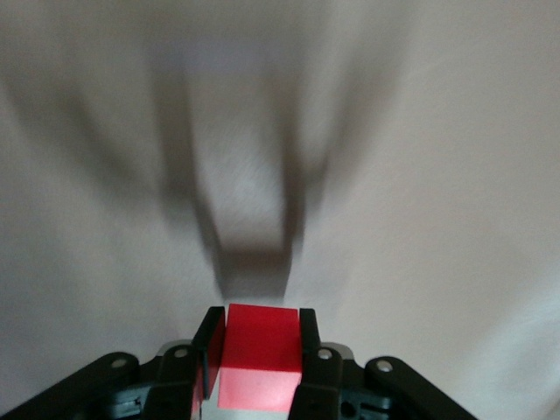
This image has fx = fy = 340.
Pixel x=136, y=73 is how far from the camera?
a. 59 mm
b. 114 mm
b
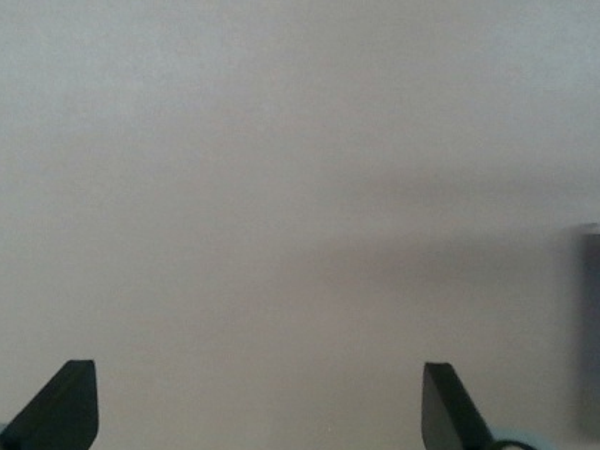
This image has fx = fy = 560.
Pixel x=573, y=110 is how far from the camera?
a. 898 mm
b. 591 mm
b
